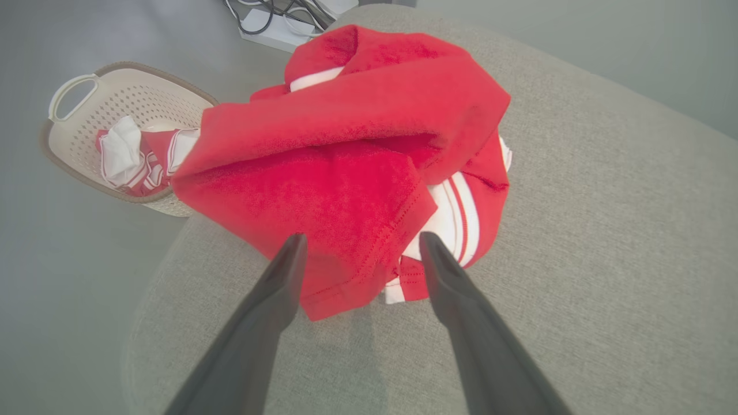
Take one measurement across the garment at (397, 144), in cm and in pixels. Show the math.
True span ≈ 16.1 cm
Opposite edges: (251, 243), (493, 80)
Apparent span = sqrt((493 - 251)^2 + (243 - 80)^2) = 292 px
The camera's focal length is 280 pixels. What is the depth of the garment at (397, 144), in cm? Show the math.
Depth = focal length * true span / apparent span = 280 * 16.1 / 292 = 15.4 cm
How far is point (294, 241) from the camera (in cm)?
9.7
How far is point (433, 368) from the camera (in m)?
0.191
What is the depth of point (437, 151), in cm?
15.4
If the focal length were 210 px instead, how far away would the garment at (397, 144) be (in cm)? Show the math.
Depth = focal length * true span / apparent span = 210 * 16.1 / 292 = 11.6 cm
